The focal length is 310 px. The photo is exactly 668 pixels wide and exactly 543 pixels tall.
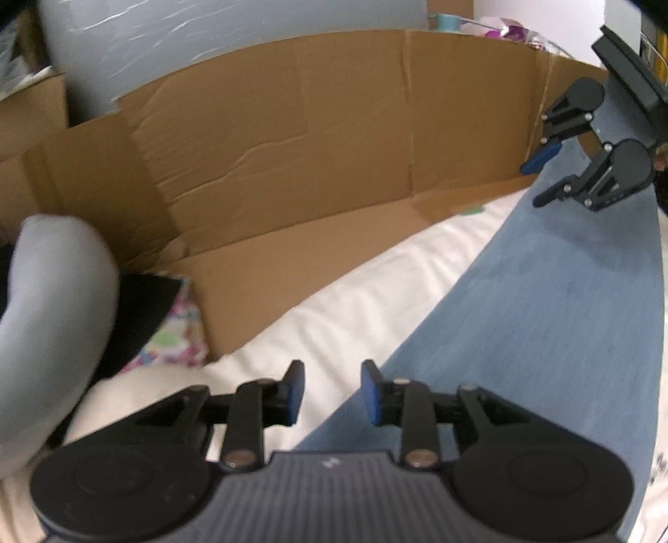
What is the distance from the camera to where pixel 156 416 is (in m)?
0.073

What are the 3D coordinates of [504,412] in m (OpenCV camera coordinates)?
(0.049, 0.038, 0.075)

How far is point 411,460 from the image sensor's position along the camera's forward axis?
0.057m

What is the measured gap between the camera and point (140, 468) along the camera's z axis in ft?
0.150

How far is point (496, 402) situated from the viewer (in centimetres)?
7.9

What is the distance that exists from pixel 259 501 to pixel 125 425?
4.3cm

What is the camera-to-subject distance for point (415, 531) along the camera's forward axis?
0.037m

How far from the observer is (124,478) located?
0.136ft

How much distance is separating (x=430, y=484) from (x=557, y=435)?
0.037 meters

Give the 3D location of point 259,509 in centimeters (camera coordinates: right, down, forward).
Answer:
(-1.3, 3.9, 4.2)

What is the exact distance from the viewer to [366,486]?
0.161 ft

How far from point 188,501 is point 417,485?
0.140 feet

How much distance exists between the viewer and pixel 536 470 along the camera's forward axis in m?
0.044

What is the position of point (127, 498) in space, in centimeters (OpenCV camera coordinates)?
(-3.8, 4.0, 3.6)

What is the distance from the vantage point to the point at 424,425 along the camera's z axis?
0.071 metres
